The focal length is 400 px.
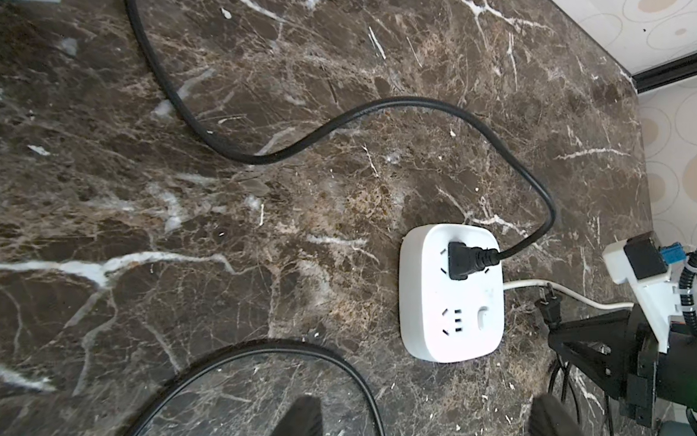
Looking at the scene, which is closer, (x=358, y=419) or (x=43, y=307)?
(x=43, y=307)

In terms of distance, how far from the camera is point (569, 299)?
44.9cm

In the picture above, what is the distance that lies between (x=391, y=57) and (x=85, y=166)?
0.729ft

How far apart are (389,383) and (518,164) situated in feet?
0.66

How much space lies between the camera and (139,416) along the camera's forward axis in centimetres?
21.7

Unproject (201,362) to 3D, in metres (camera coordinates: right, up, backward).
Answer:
(-0.074, -0.070, -0.234)

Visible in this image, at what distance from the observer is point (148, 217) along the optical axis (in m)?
0.23

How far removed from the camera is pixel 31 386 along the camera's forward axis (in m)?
0.20

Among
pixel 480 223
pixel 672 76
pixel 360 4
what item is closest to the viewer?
pixel 360 4

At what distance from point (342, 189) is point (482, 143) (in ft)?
0.58

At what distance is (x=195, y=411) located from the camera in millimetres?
231

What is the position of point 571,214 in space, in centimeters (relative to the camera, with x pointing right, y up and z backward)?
(29.0, 0.3, -47.5)

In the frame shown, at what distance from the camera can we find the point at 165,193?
0.23 metres

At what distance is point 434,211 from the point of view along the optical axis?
0.34 meters

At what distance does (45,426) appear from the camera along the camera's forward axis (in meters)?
0.20

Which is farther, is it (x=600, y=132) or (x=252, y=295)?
(x=600, y=132)

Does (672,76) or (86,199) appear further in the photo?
(672,76)

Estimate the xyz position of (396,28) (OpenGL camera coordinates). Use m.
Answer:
(0.044, 0.156, -0.339)

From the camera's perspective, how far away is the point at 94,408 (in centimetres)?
21.0

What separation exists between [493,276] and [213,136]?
235 mm

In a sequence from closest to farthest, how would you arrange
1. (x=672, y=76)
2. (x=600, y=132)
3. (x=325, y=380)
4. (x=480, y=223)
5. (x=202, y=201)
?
(x=202, y=201) → (x=325, y=380) → (x=480, y=223) → (x=600, y=132) → (x=672, y=76)

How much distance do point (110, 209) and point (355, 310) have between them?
152 mm

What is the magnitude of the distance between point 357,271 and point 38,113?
18.7cm
